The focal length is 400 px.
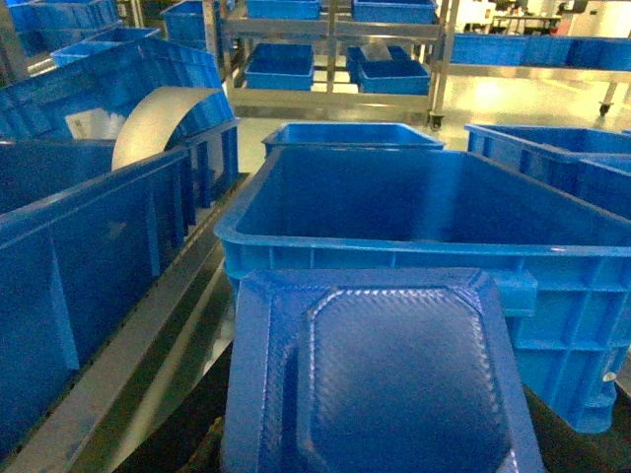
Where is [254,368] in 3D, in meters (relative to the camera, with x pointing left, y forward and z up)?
(0.011, 0.062, -0.019)

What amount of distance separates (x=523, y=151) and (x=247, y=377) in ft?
2.708

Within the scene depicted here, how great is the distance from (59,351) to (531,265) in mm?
376

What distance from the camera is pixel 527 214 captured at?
44.5cm

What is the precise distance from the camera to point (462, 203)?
634 mm

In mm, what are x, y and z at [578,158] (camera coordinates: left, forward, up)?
(-393, 614, 138)

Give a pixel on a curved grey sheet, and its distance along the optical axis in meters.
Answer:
(162, 124), 0.559 meters

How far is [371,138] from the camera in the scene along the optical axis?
3.449ft

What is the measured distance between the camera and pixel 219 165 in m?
0.879

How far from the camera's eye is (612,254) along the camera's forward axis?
0.248 meters

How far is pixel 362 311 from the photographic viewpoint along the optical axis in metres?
0.063

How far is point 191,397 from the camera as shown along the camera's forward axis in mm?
69

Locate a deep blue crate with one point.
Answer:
(413,247)

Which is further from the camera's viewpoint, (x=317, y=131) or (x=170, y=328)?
(x=317, y=131)

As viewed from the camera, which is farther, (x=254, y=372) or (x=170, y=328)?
(x=170, y=328)

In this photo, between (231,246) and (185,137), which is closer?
(231,246)

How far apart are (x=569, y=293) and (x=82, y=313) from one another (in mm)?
397

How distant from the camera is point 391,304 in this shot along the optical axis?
64 millimetres

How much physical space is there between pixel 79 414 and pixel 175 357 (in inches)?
4.85
